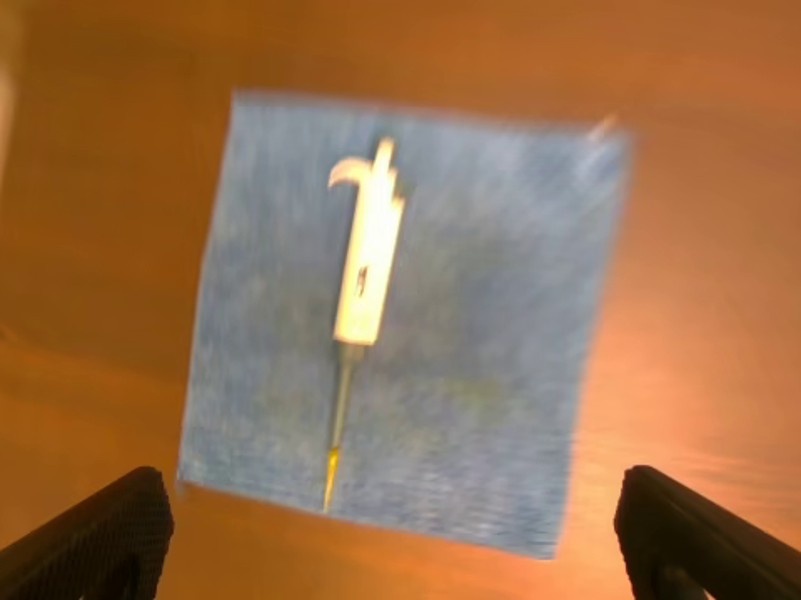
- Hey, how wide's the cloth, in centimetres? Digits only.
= 28.3
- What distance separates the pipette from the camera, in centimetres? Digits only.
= 37.5
